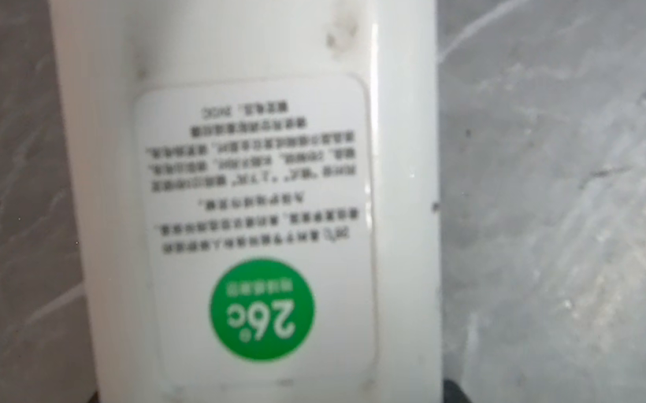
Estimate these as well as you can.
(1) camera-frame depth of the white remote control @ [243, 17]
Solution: Around 6.6 centimetres.
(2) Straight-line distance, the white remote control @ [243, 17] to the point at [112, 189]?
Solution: Estimated: 2.8 centimetres.
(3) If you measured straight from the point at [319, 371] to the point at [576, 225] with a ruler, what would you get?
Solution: My estimate is 4.8 centimetres.
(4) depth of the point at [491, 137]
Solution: Estimated at 8.9 centimetres.
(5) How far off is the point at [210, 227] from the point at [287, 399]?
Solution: I get 2.7 centimetres.
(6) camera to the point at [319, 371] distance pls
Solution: Approximately 8.1 centimetres.
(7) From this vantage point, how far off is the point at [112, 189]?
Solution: Close to 7.1 centimetres.
